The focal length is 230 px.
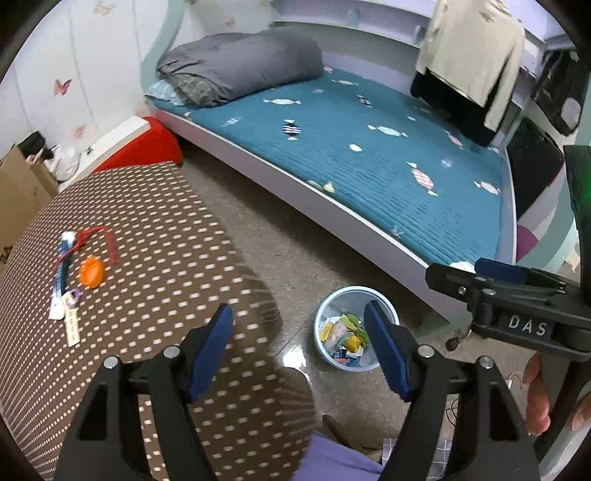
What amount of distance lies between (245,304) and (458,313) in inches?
25.11

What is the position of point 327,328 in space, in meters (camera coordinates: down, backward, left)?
(0.293, -0.778, -0.108)

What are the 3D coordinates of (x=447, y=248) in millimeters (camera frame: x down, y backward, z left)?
(4, -506, -393)

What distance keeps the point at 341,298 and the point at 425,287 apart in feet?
0.833

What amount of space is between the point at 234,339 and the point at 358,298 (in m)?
0.591

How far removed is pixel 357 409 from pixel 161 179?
2.905 feet

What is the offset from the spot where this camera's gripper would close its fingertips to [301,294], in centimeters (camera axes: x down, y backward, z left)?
(15.4, -76.3, -1.4)

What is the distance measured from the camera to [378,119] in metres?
0.871

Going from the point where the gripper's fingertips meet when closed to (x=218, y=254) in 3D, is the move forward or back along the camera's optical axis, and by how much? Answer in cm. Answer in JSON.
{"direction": "forward", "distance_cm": 4.8}

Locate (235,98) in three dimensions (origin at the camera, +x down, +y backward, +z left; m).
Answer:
(-0.724, -0.911, 0.306)

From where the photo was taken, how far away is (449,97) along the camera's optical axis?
788 mm

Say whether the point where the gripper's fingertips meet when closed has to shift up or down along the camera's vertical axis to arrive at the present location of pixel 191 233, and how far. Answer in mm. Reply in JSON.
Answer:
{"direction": "up", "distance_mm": 47}

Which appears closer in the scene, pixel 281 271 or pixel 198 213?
pixel 198 213

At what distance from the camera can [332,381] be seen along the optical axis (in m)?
0.719

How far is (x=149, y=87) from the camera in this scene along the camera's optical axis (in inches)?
36.35

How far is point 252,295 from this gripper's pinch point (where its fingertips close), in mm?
48

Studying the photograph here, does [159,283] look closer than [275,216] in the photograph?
Yes

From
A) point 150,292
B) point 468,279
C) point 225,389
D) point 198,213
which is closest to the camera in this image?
point 468,279

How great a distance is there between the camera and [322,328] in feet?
2.574

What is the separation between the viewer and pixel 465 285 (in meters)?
0.098

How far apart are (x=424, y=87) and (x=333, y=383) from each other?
147.2 centimetres

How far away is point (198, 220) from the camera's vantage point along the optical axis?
19.6 cm

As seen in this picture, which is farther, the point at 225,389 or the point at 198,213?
the point at 198,213

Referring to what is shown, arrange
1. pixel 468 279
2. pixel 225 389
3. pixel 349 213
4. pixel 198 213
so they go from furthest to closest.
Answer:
pixel 349 213
pixel 198 213
pixel 225 389
pixel 468 279

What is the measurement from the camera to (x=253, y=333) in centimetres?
14.9

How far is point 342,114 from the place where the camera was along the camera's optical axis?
2.848 feet

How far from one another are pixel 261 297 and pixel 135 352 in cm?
11.7
